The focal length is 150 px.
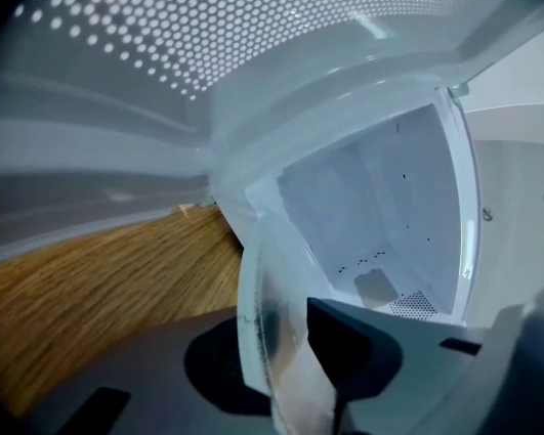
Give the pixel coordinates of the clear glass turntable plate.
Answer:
(279, 319)

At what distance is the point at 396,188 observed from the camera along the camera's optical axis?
0.22 m

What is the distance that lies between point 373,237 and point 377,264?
0.226 ft

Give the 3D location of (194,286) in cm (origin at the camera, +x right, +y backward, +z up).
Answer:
(-5.4, -9.6, -4.6)

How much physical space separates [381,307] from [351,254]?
0.557ft

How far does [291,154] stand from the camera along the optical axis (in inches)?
3.91

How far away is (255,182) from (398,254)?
363 millimetres

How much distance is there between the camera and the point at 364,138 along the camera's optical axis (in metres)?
0.23

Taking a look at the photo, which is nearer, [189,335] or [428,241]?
[189,335]

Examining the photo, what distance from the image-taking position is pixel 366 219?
33.0 centimetres

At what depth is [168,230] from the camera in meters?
0.10

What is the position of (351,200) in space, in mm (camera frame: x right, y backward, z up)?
(184, -328, 42)

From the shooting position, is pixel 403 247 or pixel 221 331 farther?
pixel 403 247

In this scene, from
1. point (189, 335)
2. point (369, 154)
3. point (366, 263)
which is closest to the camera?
point (189, 335)

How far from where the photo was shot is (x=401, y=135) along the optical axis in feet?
0.46

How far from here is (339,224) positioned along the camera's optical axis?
0.35 metres

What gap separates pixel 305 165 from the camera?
1.070ft

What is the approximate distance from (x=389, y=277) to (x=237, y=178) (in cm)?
33.6
